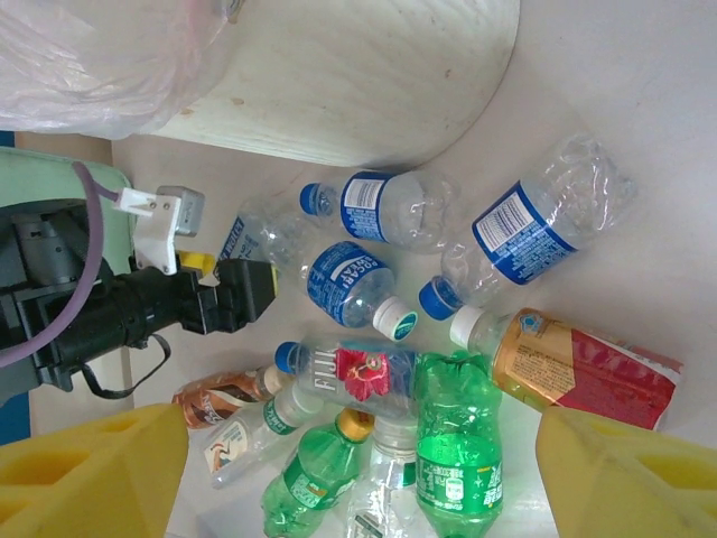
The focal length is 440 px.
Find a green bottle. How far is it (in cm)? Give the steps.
Location: (459, 479)
Edges: (418, 445), (500, 444)
Apparent size = √((500 - 418)² + (445 - 444)²) = 82 px
True size ≈ 5.6 cm
Distance = focal length · true size / apparent size = 440 · 5.6 / 82 = 30.0 cm
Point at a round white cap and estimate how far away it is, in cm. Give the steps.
Location: (466, 316)
Edges: (456, 343), (472, 307)
Apparent size = √((472 - 456)² + (343 - 307)²) = 39 px
True size ≈ 2.8 cm
Distance = focal length · true size / apparent size = 440 · 2.8 / 39 = 31.6 cm
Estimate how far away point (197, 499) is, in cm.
59.8
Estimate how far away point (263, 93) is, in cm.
21.3
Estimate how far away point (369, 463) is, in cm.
38.1
